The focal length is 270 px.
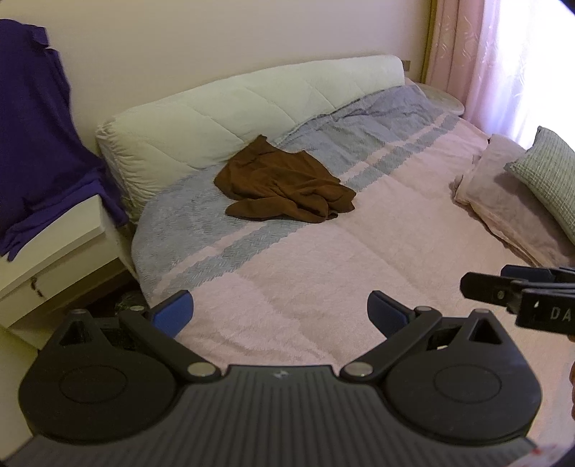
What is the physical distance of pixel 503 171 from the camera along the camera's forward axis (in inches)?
26.50

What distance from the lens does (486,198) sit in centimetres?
68.4

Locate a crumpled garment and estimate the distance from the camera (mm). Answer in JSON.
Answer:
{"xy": [284, 186], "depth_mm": 737}

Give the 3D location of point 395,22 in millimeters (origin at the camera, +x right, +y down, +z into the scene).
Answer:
(708, -1321, 1194)

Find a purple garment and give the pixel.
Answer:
[39, 129]

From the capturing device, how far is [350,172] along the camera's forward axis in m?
0.853

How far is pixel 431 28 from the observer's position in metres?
1.377

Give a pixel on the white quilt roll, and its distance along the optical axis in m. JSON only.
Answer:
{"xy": [230, 118], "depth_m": 0.819}

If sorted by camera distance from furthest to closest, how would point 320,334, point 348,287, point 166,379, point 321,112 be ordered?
point 321,112 → point 348,287 → point 320,334 → point 166,379

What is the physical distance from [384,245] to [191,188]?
22.94 inches

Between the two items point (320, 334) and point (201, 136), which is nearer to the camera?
point (320, 334)

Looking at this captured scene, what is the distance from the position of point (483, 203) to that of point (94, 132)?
135.3 cm

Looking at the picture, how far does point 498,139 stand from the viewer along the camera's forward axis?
2.680 ft

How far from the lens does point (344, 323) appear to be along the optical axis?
51.6 cm

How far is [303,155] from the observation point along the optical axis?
0.878 metres

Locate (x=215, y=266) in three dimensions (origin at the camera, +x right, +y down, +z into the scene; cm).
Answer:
(-15.5, 8.6, 57.0)

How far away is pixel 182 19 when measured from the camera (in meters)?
0.644

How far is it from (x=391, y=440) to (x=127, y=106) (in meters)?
1.007

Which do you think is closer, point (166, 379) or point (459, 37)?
point (166, 379)

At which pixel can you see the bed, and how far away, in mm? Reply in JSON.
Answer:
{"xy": [323, 273], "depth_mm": 594}

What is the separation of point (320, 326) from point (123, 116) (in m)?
0.827

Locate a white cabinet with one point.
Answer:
[54, 251]
